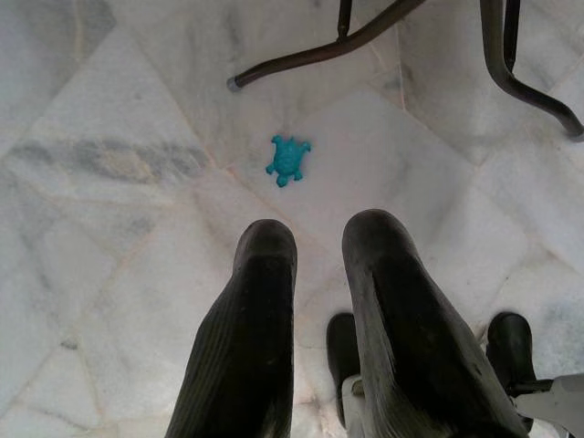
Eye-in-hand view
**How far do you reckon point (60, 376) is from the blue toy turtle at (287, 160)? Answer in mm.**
Roughly 551 mm.

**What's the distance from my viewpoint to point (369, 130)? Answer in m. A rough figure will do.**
It's about 0.66 m away.

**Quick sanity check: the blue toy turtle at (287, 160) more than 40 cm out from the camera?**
yes

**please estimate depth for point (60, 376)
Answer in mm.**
654 mm from the camera.

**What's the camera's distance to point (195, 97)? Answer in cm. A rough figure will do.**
It's about 69 cm away.

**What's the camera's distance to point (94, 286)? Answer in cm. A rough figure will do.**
The camera is 66 cm from point (94, 286).

